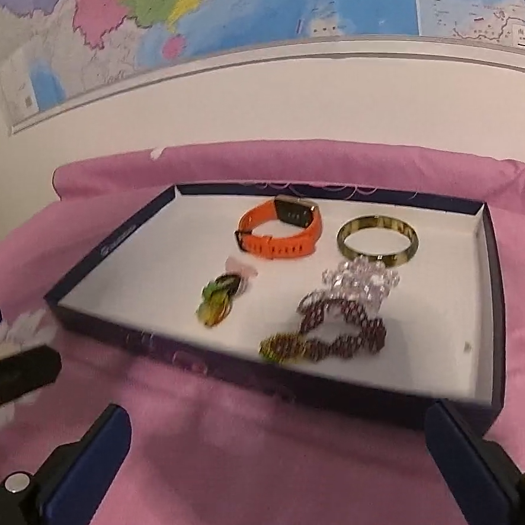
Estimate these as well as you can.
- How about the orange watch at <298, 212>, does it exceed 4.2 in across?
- no
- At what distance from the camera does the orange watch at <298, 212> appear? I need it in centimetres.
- about 29.0 cm
